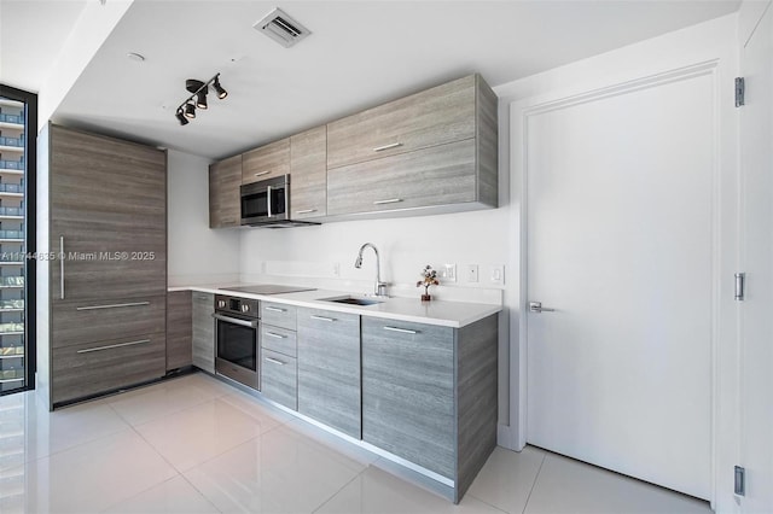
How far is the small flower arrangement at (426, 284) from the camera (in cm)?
232.0
